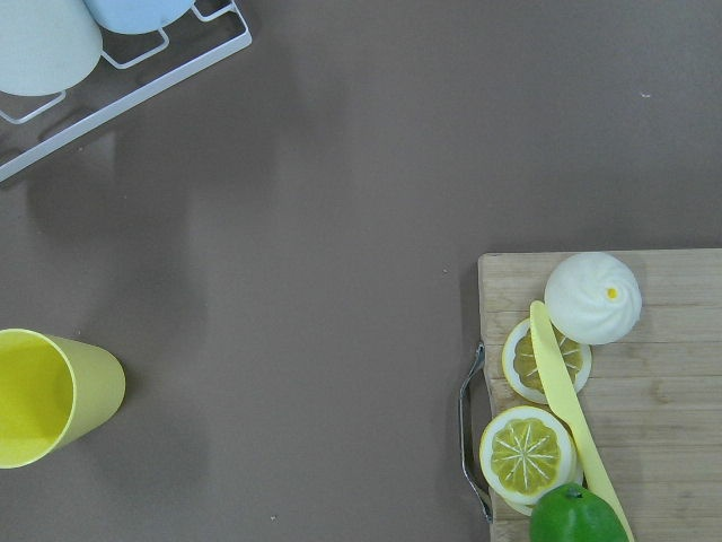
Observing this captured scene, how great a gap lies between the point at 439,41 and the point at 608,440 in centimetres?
31.0

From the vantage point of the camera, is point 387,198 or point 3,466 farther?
point 387,198

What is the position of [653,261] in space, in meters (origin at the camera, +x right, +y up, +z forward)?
(0.199, 0.009, 0.358)

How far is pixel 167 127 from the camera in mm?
396

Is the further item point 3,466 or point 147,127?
point 147,127

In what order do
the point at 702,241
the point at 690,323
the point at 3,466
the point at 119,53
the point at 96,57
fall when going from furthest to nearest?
the point at 119,53, the point at 702,241, the point at 690,323, the point at 96,57, the point at 3,466

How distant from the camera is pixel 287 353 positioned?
1.214 ft

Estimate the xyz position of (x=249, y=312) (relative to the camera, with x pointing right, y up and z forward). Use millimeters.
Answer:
(-80, -27, 375)

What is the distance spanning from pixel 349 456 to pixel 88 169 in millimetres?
284

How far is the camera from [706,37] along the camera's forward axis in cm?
39.5

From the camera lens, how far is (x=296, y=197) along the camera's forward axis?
38.6 cm

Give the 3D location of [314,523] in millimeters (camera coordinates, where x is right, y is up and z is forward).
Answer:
(-32, -168, 354)

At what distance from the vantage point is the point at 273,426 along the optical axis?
1.192ft

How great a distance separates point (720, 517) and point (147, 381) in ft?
1.290

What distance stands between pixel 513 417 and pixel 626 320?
91mm

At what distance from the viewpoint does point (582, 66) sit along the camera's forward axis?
0.395m

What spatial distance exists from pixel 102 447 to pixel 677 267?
41.5 cm

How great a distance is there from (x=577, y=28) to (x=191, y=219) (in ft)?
1.065

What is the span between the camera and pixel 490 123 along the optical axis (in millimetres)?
390

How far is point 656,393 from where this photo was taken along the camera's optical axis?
346mm

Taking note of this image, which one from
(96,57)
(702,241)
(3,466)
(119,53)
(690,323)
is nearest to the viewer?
(3,466)

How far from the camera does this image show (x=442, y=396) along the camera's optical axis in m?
0.363

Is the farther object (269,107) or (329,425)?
(269,107)
